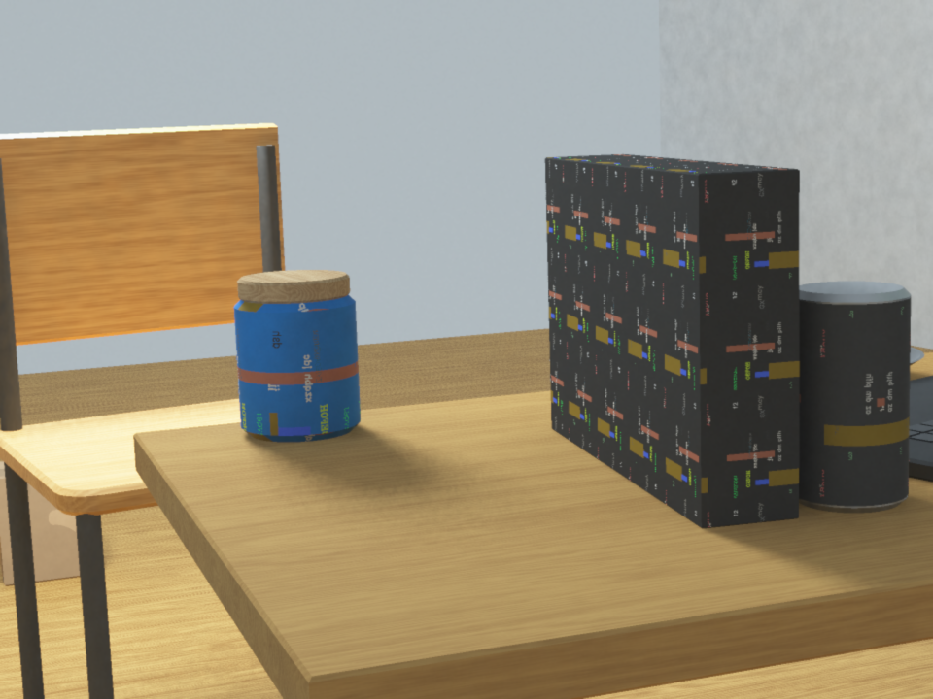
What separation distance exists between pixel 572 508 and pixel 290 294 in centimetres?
28.4

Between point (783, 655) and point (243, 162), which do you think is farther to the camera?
point (243, 162)

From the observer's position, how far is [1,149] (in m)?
2.033

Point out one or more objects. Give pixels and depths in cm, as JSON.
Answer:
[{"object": "jar", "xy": [296, 355], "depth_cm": 107.2}]

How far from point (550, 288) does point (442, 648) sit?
44.5 centimetres

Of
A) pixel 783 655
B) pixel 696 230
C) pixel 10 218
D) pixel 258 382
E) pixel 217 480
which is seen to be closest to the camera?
pixel 783 655

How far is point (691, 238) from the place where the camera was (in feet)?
2.708

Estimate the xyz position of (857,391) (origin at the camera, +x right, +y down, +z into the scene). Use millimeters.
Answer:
(212, 23, 847)

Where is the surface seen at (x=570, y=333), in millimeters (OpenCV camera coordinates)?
(69, -11, 1043)

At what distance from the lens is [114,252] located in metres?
2.120

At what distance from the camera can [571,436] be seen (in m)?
1.055

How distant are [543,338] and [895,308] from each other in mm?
4800

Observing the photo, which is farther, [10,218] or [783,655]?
[10,218]

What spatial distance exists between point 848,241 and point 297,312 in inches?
182.37

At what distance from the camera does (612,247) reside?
94.7 centimetres

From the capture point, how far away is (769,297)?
2.724 ft

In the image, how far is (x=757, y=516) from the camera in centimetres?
84.8

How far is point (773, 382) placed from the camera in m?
0.838
